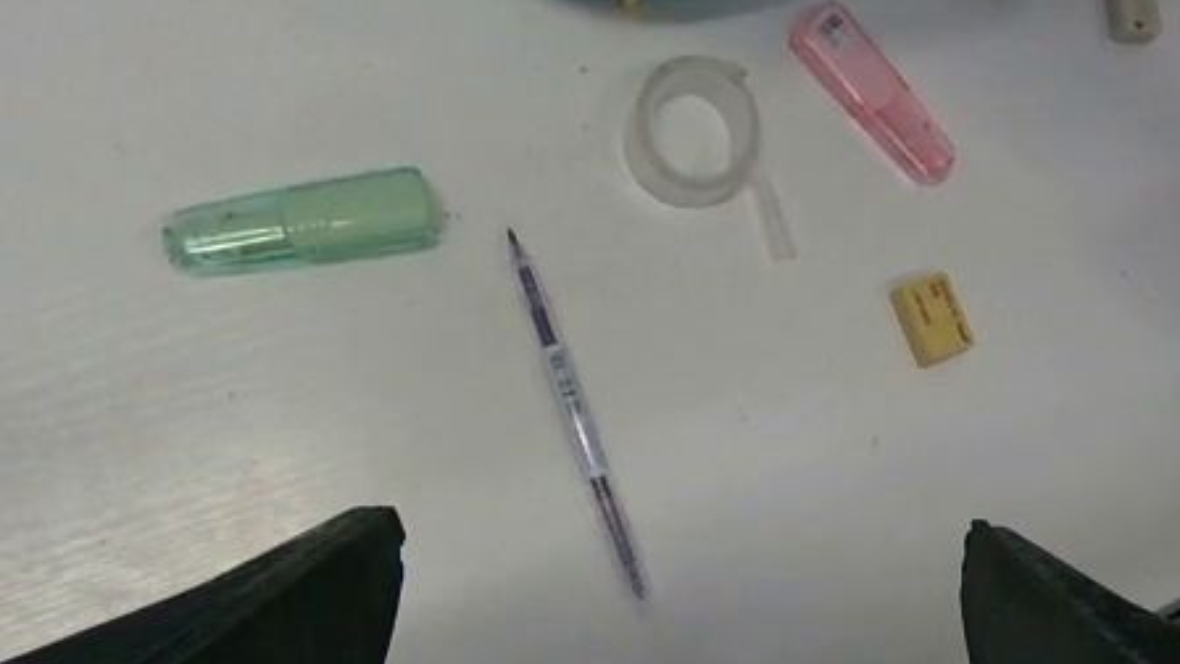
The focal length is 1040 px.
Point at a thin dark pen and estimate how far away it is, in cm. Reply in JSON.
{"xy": [575, 415], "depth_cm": 36.1}
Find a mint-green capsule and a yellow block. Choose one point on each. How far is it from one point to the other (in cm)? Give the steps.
Mint-green capsule: at (298, 220), depth ≈ 33.5 cm
Yellow block: at (931, 317), depth ≈ 40.3 cm
Difference in the image plane ≈ 22.1 cm
Depth difference = 40.3 − 33.5 = 6.8 cm
Distance = √(difference in the image plane² + depth difference²) = √(22.1² + 6.8²) = 23.1 cm
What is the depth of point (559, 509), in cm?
35.8
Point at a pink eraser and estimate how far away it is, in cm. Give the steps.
Position in the image: (873, 90)
Edge pixels: (806, 11), (941, 180)
Size in the image = √((941 − 806)² + (180 − 11)²) = 216 px
True size ≈ 8.6 cm
Distance from the camera = focal length × true size ÷ size in the image = 1040 × 8.6 ÷ 216 = 41.4 cm
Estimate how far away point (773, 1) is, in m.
0.416
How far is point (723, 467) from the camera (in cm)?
37.9
